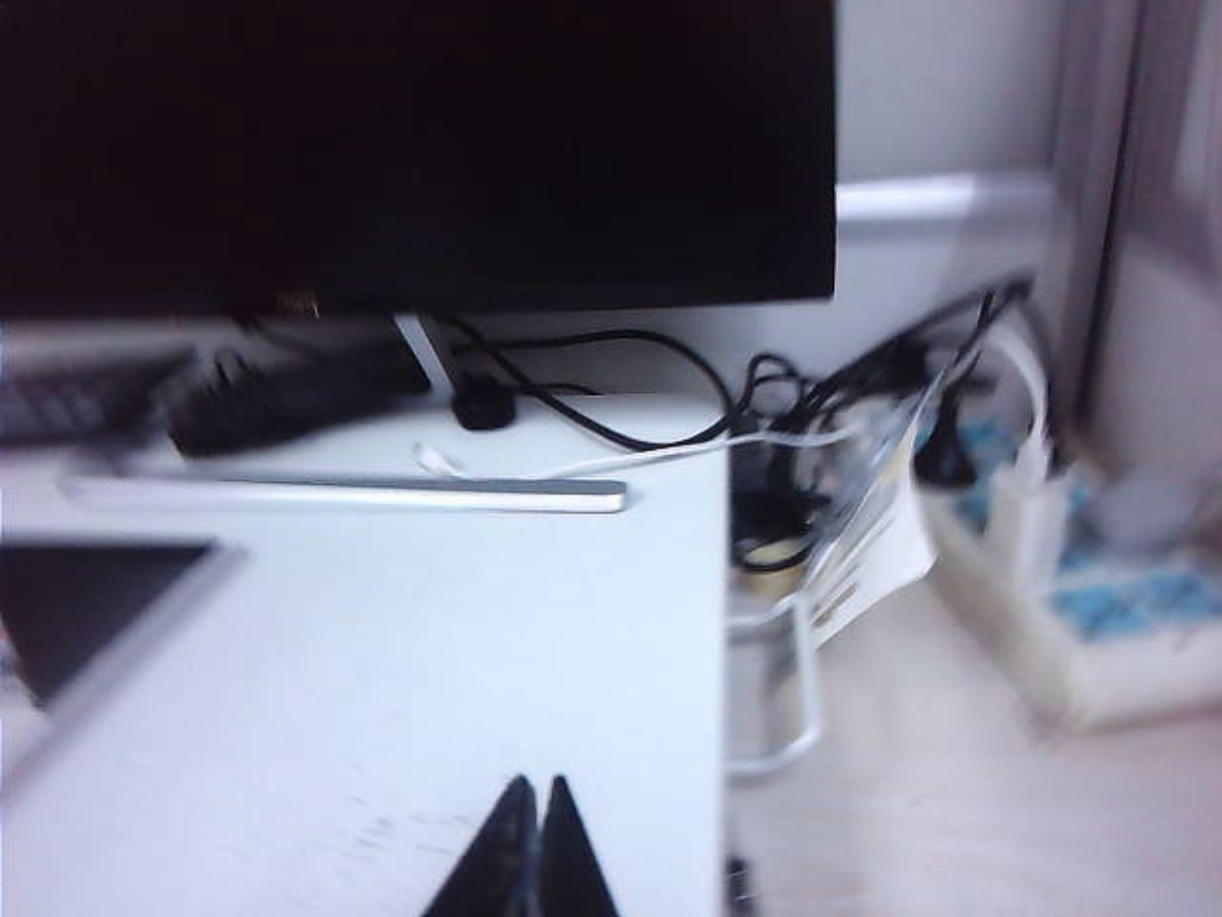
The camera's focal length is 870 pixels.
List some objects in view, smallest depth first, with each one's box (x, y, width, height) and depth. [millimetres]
- white power strip: [924, 495, 298, 235]; 332 mm
- black monitor: [0, 0, 834, 317]; 416 mm
- black power plug: [915, 376, 63, 113]; 457 mm
- silver metal bar: [59, 468, 569, 46]; 461 mm
- white cable: [412, 424, 455, 56]; 468 mm
- silver metal bar: [395, 313, 59, 92]; 491 mm
- black keyboard: [0, 350, 195, 97]; 529 mm
- black cable: [437, 317, 298, 134]; 563 mm
- black cable: [735, 352, 75, 63]; 589 mm

